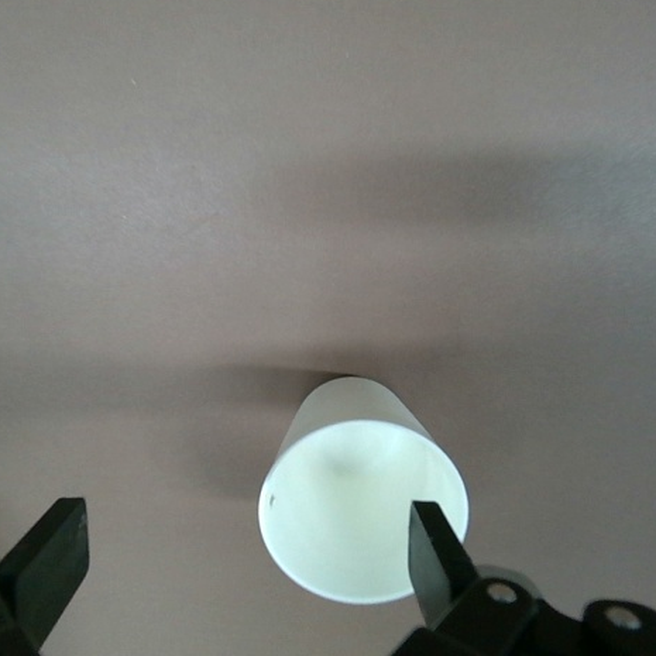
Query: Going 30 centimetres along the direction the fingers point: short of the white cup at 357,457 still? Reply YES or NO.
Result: NO
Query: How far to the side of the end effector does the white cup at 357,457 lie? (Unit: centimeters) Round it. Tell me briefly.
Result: Roughly 5 centimetres to the right.
